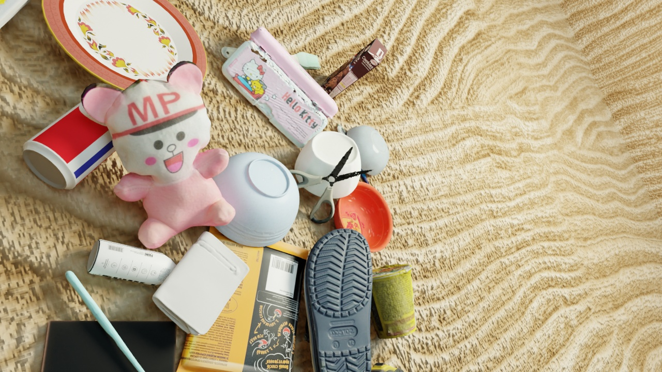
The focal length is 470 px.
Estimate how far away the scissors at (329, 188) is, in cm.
76.5
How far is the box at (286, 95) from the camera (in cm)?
84.0
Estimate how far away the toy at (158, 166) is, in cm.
58.5
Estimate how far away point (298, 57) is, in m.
0.872
